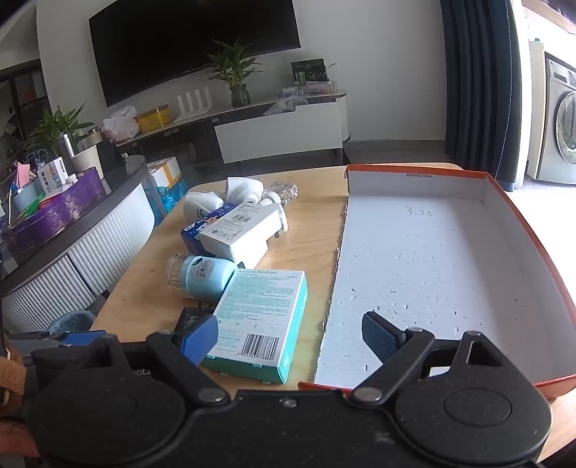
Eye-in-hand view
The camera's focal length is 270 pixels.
i need the depth for the spot at pixel column 328, row 86
No need to be exact. Answer: 1.20 meters.
What is the distance between the camera and the spot at pixel column 309, row 54? No need to be exact. Answer: 1.27 meters.
what's the real distance the spot at pixel column 414, row 304 to the spot at pixel column 328, row 86
No need to be exact. Answer: 1.34 meters.
Distance, the spot at pixel column 309, row 54 to the spot at pixel column 161, row 195? No need to be exact. Answer: 1.16 meters.
Determine whether the spot at pixel column 161, row 195 is positioned at a distance of less than 2 meters from the camera. Yes or no? Answer: Yes.
